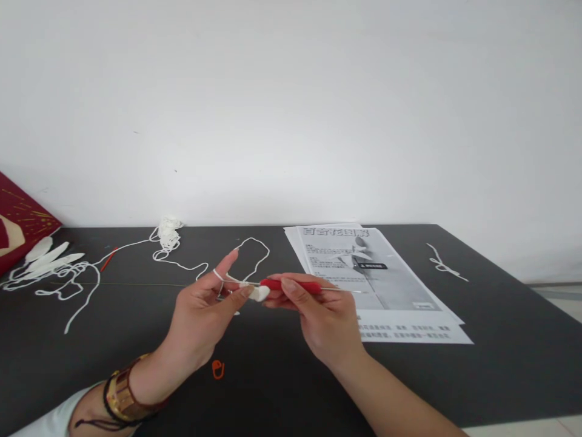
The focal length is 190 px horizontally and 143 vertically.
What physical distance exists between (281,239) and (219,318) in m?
0.295

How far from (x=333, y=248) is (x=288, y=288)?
0.883 feet

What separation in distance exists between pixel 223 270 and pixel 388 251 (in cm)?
41.2

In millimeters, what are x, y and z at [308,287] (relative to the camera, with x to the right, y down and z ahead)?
(17, 99, 211)

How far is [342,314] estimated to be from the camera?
0.650ft

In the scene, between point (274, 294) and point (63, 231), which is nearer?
point (274, 294)

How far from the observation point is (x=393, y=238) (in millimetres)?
542

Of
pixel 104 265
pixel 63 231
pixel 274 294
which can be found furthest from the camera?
pixel 63 231

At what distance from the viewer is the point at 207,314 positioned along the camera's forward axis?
0.537ft

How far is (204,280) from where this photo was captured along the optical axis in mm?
191

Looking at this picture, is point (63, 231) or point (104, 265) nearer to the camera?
point (104, 265)

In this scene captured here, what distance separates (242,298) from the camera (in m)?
0.203

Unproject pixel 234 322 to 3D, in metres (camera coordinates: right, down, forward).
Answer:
(-0.103, 0.249, 0.323)

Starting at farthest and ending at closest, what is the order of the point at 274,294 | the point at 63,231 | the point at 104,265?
the point at 63,231
the point at 104,265
the point at 274,294

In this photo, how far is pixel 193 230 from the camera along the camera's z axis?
16.52 inches

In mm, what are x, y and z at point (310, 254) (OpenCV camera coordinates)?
(39, 104, 429)

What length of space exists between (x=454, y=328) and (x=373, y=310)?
0.399 ft

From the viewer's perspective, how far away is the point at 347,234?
0.514 m

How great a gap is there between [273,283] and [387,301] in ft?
0.866

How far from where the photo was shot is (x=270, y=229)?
473 mm

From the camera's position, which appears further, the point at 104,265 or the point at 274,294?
the point at 104,265

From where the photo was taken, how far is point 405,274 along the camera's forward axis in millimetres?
441

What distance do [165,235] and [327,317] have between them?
1.189 feet
